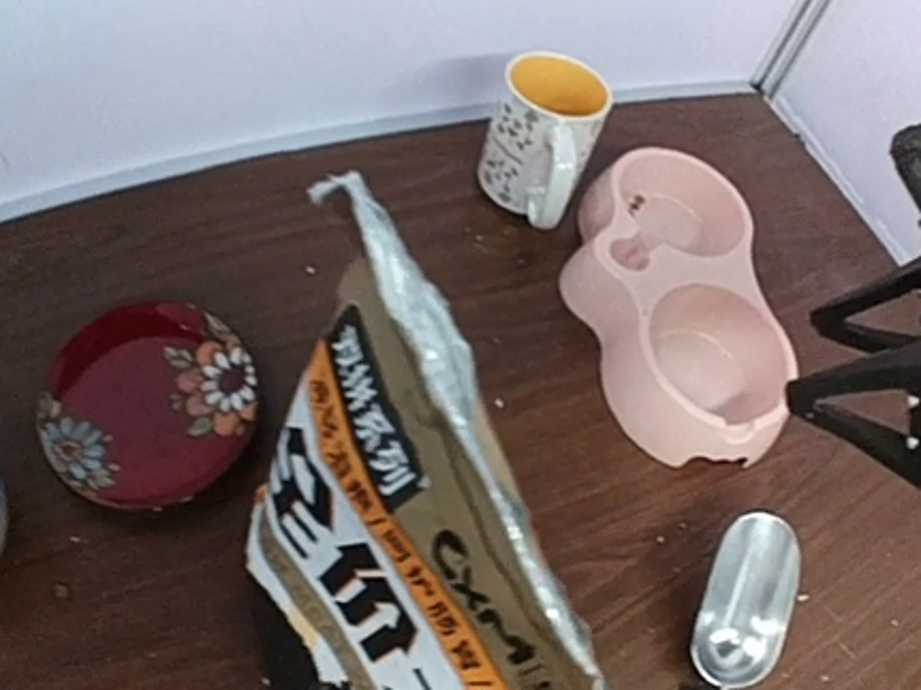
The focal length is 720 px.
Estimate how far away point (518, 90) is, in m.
0.569
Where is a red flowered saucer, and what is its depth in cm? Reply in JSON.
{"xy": [150, 402], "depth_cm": 44.6}
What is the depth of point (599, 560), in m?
0.472
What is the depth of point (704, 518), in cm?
50.8
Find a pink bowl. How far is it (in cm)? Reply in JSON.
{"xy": [695, 368], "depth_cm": 57.4}
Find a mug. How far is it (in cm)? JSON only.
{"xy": [548, 122], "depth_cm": 52.7}
